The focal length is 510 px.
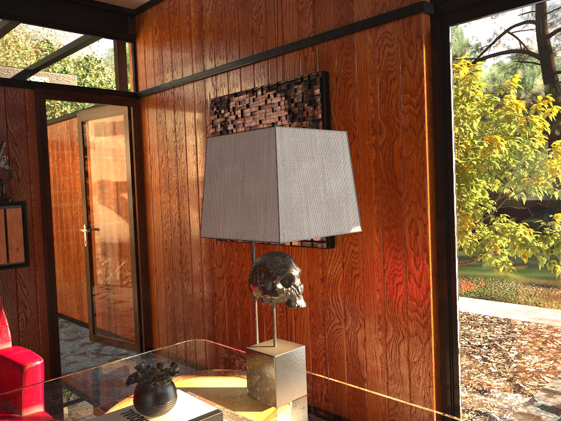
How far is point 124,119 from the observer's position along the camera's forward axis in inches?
152

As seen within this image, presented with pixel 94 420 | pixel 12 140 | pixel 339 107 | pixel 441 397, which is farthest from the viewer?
pixel 12 140

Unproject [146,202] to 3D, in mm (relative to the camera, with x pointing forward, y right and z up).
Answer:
(3844, -1003, 61)

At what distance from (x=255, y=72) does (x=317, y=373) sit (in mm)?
1684

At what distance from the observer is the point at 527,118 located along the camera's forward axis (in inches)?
76.6

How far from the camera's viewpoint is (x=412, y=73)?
2190 millimetres

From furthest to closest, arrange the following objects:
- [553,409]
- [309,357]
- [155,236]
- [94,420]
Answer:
[155,236] → [309,357] → [553,409] → [94,420]

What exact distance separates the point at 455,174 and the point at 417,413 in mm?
1160

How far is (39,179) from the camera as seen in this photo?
11.0 ft

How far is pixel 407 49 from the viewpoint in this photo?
7.22 ft

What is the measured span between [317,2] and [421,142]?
93 centimetres

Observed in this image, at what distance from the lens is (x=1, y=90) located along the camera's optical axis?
10.4 feet

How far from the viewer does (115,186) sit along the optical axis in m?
3.99

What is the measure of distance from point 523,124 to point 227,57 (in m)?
1.78

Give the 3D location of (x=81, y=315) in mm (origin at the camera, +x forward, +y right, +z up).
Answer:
(4828, -1876, -988)

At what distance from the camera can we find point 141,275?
3847 millimetres

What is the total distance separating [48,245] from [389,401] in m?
2.72

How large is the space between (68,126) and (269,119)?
9.22ft

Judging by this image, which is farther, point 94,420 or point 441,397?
point 441,397

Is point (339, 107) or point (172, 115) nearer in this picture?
point (339, 107)

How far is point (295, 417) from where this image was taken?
131 centimetres

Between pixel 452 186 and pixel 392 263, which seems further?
pixel 392 263

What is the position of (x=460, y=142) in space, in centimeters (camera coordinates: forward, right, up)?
(214, 76, 29)
